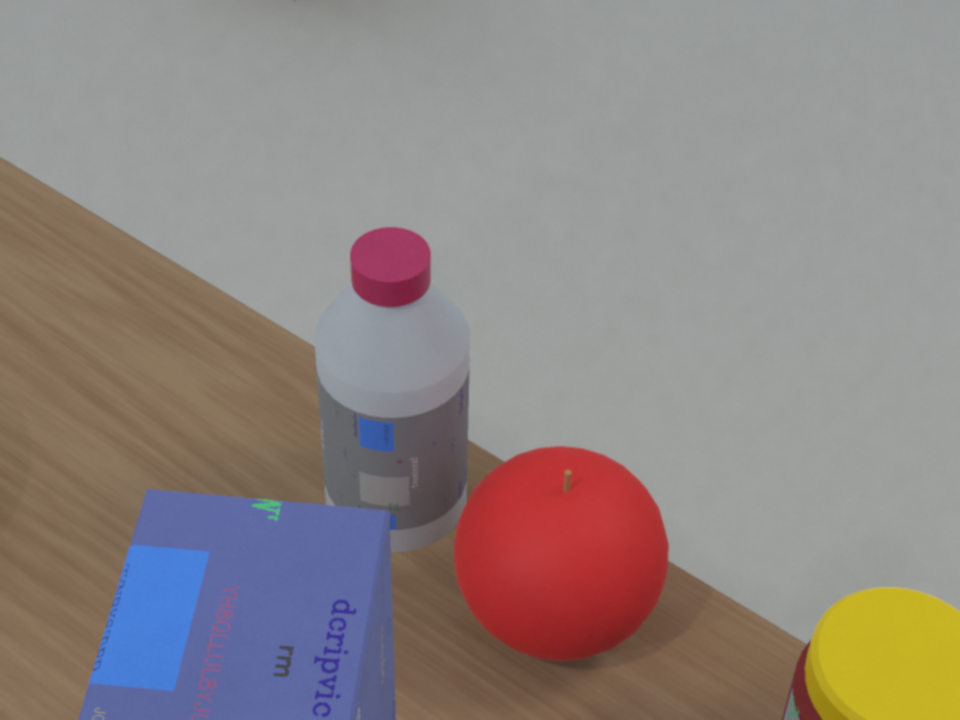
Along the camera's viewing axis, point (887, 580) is 172 cm out.
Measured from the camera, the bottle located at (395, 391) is 65 cm away.
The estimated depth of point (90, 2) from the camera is 237 cm.
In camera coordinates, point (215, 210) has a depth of 208 cm.
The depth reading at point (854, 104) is 225 cm.
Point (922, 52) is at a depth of 233 cm.
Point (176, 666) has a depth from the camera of 36 cm.
